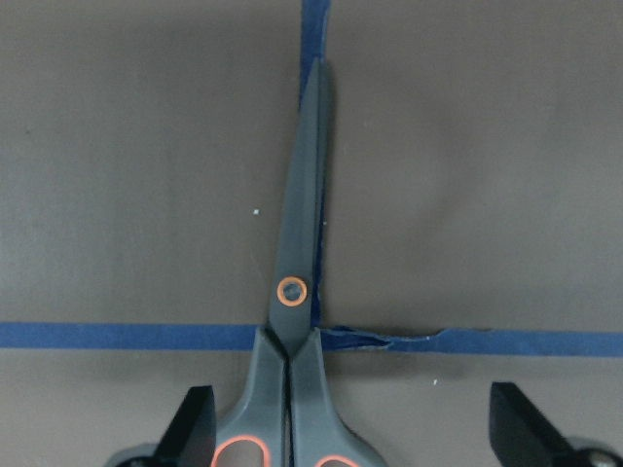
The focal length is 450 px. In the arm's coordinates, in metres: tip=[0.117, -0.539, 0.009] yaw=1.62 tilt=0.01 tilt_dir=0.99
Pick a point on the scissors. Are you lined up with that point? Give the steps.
Scissors: at (286, 389)
Spot straight below the gripper: (345, 375)
Error right in the image ≈ -0.023 m
Error up in the image ≈ -0.004 m
Image right, in the arm's axes = (cos(yaw), sin(yaw)) = (cos(1.62), sin(1.62)) = (-0.049, 0.999)
Image up, in the arm's axes = (-sin(yaw), cos(yaw)) = (-0.999, -0.049)
Move = error right × image right + error up × image up = -0.023 × (-0.049, 0.999) + (-0.004) × (-0.999, -0.049) = (0.005, -0.023) m
New position = tip + move = (0.117, -0.539) + (0.005, -0.023) = (0.122, -0.562) m
Distance to move = √(0.005² + (-0.023)²) = 0.024 m
Lined up (within 0.02 m)? 0.024 ≥ 0.02, so no
